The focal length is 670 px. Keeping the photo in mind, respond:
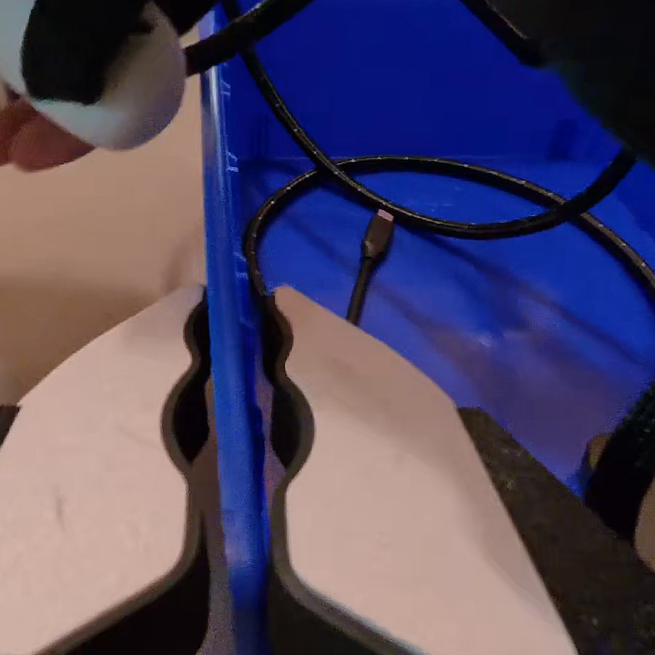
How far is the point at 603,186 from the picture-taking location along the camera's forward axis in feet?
0.861

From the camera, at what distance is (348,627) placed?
0.067 metres

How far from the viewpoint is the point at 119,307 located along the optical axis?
0.252 m

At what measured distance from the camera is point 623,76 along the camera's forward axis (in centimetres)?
5.8

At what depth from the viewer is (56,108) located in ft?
0.377

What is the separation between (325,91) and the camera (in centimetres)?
31.6

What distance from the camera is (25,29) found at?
105mm

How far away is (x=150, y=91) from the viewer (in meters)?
0.116
